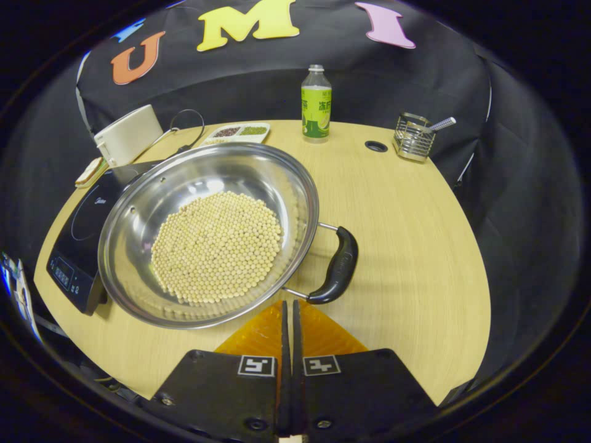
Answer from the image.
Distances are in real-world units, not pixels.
d(the spot at pixel (218, 101), the spot at pixel (393, 120)) = 65.9 centimeters
depth reading for the spot at pixel (213, 93) = 54.6 centimeters
the spot at pixel (410, 298) observed depth = 18.4 centimeters
the spot at pixel (450, 209) distance from the spot at pixel (188, 208) = 43.8 centimeters
